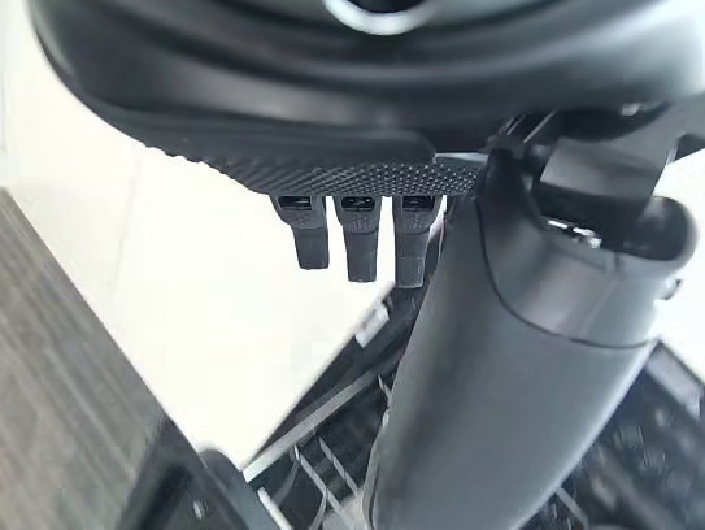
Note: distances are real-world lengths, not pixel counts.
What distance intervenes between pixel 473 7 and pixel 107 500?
2.601ft

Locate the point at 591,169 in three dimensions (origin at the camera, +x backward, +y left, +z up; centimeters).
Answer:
(-5.7, -3.7, 1.5)

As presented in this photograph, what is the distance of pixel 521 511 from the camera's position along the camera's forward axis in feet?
0.263

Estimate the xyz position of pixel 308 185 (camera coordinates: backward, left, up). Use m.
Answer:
(-0.088, 0.010, 0.018)

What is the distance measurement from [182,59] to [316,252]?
115 mm

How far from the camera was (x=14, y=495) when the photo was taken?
22.87 inches

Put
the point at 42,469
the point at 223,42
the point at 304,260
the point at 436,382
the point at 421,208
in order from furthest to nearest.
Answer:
the point at 42,469, the point at 304,260, the point at 421,208, the point at 436,382, the point at 223,42

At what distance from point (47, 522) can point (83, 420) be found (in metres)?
0.153

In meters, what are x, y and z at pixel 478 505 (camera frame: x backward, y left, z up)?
(-0.083, -0.028, -0.053)

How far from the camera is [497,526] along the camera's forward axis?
8.4 centimetres

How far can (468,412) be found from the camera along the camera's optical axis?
2.85 inches

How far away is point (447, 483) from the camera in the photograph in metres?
0.084

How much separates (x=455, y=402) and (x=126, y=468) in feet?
2.500

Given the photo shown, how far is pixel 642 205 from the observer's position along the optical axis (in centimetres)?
5.8

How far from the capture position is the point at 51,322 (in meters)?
0.771

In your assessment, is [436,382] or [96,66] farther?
[436,382]

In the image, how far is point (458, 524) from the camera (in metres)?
0.088

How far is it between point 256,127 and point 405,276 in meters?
0.113

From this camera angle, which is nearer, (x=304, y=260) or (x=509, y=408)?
(x=509, y=408)

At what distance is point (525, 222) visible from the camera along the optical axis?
0.058 meters

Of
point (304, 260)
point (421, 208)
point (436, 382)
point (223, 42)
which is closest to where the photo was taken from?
point (223, 42)

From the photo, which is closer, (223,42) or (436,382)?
(223,42)
